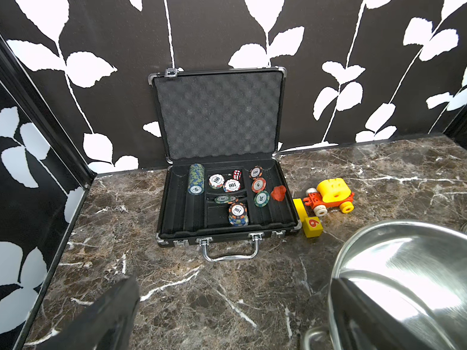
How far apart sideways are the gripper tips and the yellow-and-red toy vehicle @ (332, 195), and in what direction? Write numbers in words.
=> twenty-two centimetres to the right
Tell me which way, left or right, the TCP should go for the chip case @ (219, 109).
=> left
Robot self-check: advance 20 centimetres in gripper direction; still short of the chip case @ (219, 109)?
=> yep
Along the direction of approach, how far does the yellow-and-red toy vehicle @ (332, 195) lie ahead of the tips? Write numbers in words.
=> thirty-one centimetres
